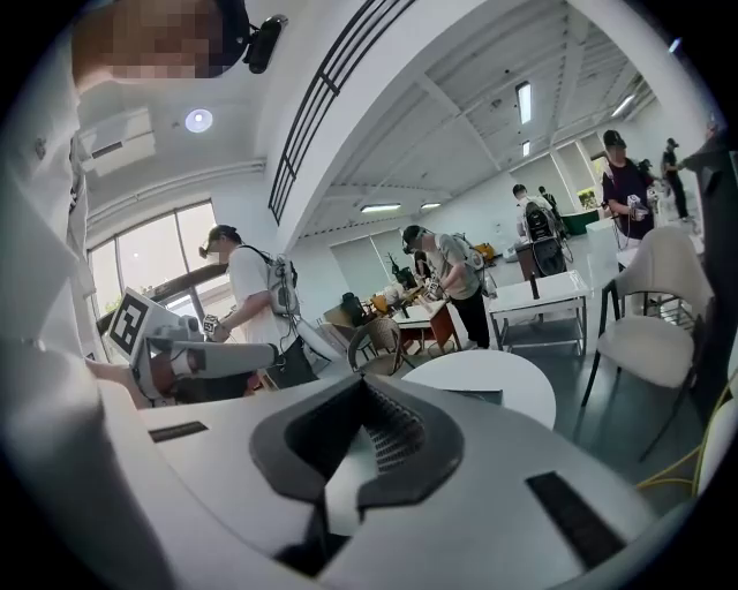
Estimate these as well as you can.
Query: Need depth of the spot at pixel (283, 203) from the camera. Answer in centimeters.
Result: 320.1cm
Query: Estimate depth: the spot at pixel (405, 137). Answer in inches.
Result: 75.7in
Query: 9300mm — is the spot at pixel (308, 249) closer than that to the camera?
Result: Yes
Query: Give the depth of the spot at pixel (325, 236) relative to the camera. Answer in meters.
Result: 4.375m
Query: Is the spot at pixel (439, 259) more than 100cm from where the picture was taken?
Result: Yes
